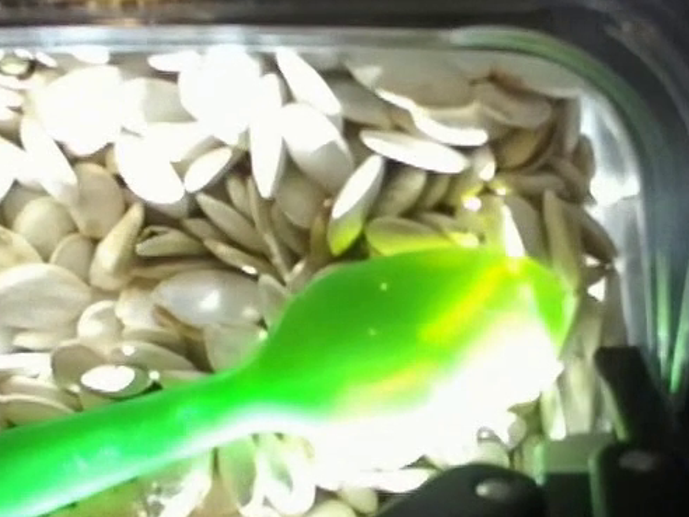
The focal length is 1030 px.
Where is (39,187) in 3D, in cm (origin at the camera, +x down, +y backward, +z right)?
(-1.3, -19.4, -5.4)

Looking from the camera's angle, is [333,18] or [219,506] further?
[219,506]

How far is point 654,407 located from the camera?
139 millimetres

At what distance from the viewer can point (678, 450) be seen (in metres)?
0.13

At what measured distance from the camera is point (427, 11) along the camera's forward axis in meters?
0.15

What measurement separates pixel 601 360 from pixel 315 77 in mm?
64

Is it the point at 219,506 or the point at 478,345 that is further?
the point at 219,506

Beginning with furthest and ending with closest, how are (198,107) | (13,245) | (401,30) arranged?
(13,245) > (198,107) > (401,30)

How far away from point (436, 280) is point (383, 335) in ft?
0.04

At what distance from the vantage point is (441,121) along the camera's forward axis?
0.543 feet

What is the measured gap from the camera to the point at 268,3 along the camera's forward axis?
0.16 m

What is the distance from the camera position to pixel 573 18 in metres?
0.15

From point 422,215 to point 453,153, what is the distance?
0.01m

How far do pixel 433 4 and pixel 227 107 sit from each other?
40 mm

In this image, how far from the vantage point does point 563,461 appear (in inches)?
5.48

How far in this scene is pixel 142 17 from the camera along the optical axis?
0.16 m

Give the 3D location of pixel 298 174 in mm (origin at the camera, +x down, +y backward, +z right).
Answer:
(-14, -177, -7)

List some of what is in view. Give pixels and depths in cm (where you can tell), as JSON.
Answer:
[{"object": "lunchbox", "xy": [97, 38]}, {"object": "green spoon", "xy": [181, 422], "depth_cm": 17.6}]
